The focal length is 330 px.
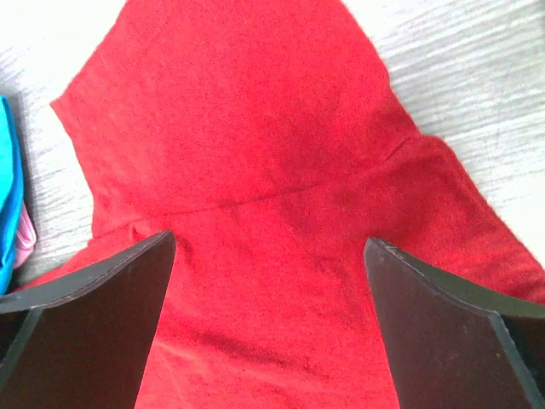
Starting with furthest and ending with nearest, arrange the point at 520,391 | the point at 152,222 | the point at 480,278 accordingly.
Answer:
1. the point at 152,222
2. the point at 480,278
3. the point at 520,391

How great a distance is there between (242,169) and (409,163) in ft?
0.271

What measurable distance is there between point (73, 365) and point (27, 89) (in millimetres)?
251

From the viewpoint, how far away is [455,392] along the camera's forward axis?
0.078m

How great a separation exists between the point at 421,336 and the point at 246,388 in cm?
13.8

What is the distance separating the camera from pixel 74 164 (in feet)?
0.776

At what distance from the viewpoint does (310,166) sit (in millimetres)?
166

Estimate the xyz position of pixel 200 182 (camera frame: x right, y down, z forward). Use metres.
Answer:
(-0.041, -0.012, 0.189)

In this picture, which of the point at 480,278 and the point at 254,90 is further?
the point at 254,90

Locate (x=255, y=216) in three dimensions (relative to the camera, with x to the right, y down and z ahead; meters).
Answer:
(-0.010, 0.006, 0.180)

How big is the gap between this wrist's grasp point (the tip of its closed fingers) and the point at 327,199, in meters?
0.039

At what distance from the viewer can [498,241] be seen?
13.9 cm

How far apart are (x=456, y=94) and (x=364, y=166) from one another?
0.163 feet

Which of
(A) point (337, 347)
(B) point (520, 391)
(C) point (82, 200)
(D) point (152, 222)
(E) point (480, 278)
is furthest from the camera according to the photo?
(C) point (82, 200)

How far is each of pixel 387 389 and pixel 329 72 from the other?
158 millimetres

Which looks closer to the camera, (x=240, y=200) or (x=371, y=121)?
(x=371, y=121)

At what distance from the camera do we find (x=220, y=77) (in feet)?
0.599

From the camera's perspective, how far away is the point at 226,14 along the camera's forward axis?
17.9 cm

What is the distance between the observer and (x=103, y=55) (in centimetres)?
21.3

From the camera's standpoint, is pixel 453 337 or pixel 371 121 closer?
pixel 453 337

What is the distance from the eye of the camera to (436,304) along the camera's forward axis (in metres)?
0.085

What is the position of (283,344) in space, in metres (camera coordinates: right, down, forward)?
(0.005, 0.078, 0.184)

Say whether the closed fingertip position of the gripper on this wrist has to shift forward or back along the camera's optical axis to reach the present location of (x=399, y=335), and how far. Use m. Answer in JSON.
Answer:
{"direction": "back", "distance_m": 0.041}

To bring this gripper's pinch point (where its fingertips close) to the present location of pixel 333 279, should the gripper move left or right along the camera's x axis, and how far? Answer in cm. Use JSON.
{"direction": "right", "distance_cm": 3.3}

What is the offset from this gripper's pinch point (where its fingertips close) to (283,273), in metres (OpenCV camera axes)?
(0.008, 0.019, 0.031)

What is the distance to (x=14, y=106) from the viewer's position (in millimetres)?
253

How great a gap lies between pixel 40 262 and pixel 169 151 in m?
0.157
